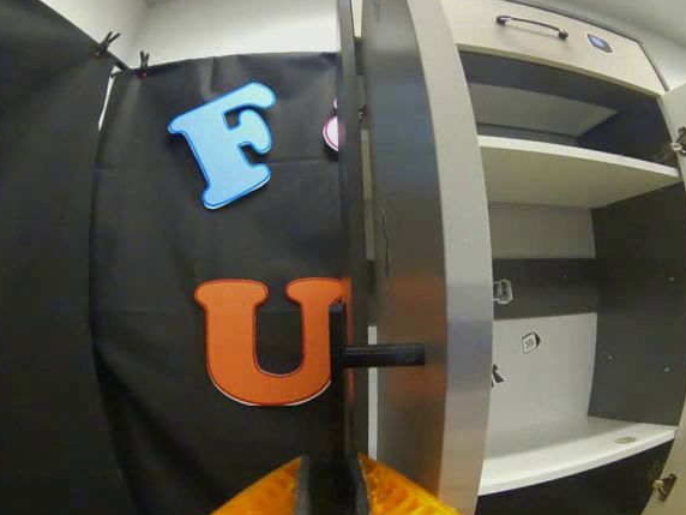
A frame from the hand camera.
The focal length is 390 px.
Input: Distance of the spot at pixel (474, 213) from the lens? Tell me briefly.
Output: It's 11.3 centimetres away.
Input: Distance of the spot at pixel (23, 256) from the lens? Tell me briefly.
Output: It's 51.8 centimetres away.
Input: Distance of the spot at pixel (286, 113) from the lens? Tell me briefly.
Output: It's 82.3 centimetres away.
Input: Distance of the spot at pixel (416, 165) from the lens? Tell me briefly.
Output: It's 14.5 centimetres away.
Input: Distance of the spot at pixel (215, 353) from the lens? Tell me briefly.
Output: It's 73.4 centimetres away.
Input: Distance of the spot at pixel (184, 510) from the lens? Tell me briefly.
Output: It's 66.7 centimetres away.
